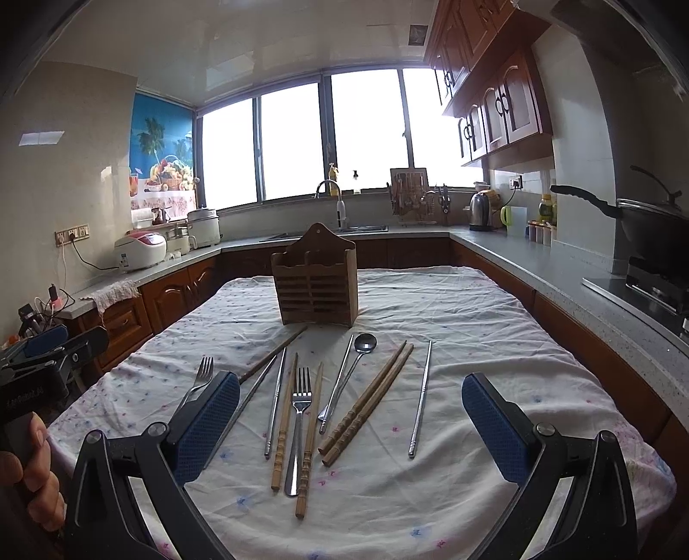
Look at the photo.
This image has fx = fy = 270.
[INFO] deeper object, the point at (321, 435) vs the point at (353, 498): The point at (321, 435).
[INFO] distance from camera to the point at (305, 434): 246 mm.
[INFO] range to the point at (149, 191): 1546 mm.
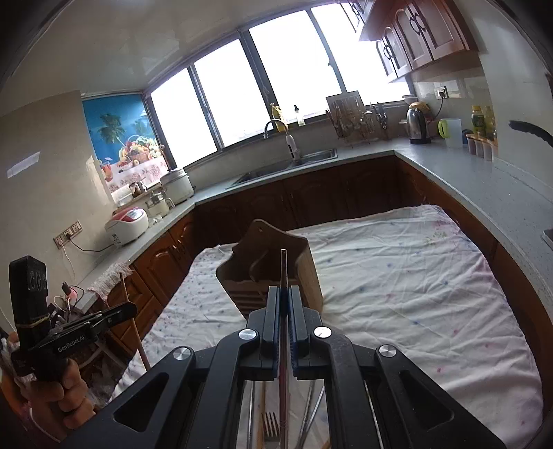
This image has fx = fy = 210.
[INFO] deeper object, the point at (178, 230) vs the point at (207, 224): The point at (207, 224).
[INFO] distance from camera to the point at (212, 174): 2058 mm.
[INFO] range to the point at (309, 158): 1536 mm.
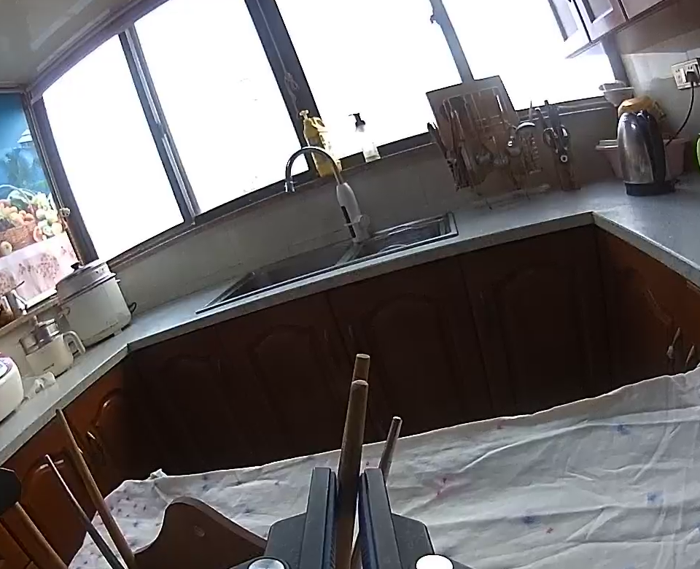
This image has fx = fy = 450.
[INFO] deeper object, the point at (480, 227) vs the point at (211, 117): The point at (211, 117).
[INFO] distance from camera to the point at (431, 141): 1612 mm.
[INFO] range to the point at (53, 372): 1279 mm.
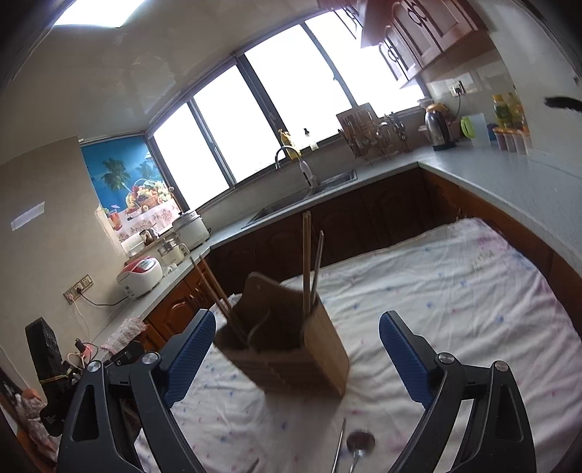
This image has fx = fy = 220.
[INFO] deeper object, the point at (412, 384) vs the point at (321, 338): The point at (321, 338).
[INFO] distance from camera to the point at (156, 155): 2000 mm.
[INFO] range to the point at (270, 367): 261 mm.
